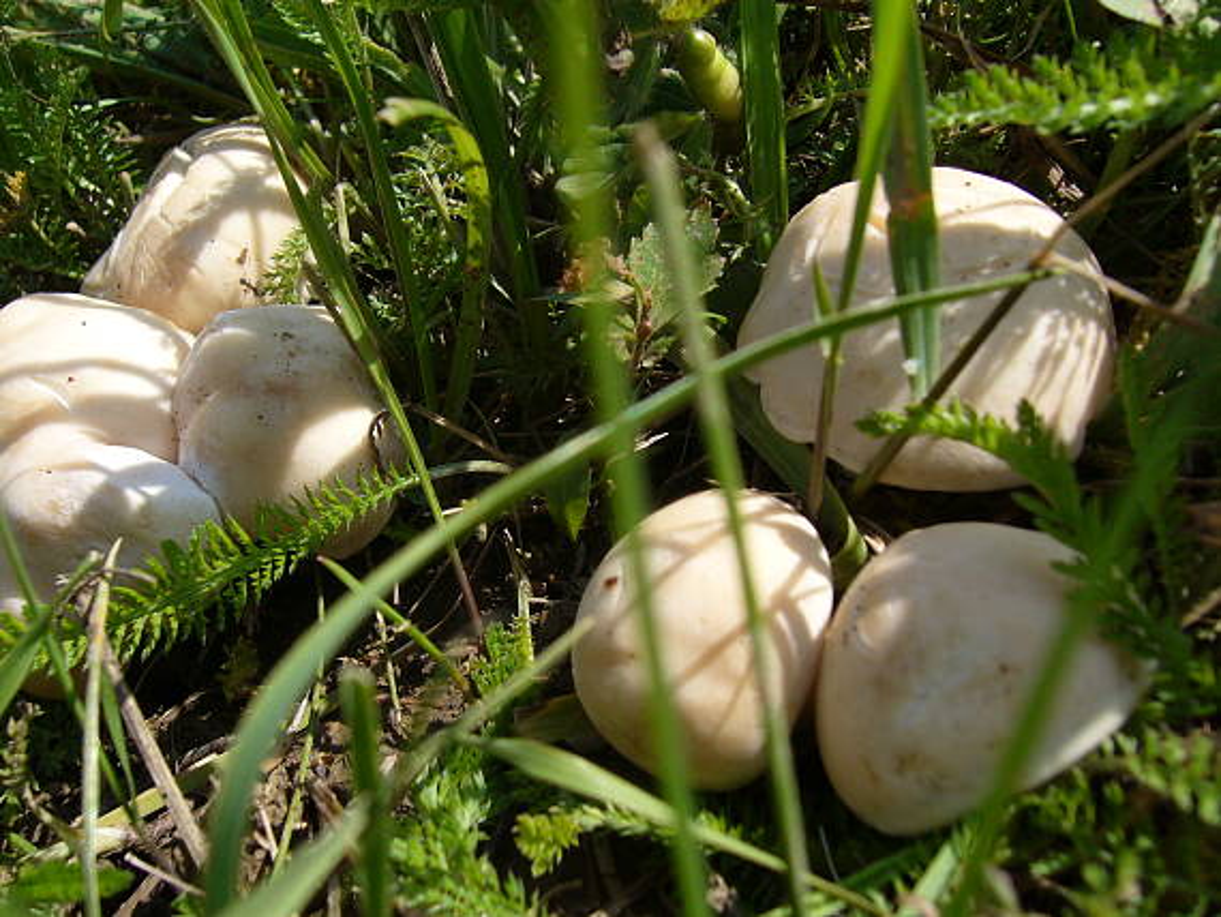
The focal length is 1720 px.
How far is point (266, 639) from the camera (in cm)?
35.4
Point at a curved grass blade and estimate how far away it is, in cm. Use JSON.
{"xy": [442, 536], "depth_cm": 23.5}
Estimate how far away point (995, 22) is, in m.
0.384
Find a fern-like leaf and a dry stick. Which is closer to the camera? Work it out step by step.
Fern-like leaf: pixel (1078, 515), depth ~ 26.6 cm
Dry stick: pixel (155, 759), depth ~ 29.8 cm
Comparison: 26.6 < 29.8
Closer to the camera: fern-like leaf
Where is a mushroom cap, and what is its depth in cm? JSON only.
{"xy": [875, 356], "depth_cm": 30.1}
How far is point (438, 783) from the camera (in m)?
0.299
